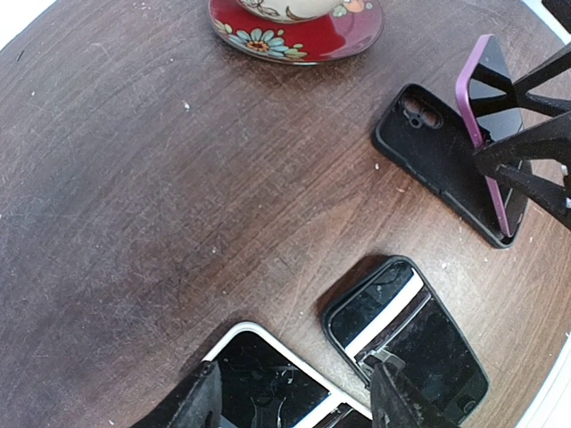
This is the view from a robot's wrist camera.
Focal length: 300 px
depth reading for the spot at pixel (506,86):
15.2 cm
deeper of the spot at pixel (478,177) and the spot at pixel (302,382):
the spot at pixel (478,177)
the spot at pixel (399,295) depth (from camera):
18.4 cm
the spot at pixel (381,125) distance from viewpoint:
21.5 cm
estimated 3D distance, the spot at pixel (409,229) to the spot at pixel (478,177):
8.0 cm
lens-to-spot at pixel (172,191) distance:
19.8 cm
